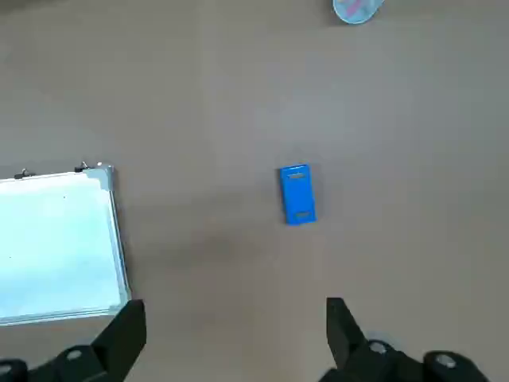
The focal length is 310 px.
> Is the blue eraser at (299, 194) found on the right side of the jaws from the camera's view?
yes
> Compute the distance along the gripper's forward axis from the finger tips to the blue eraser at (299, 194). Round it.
approximately 41 cm
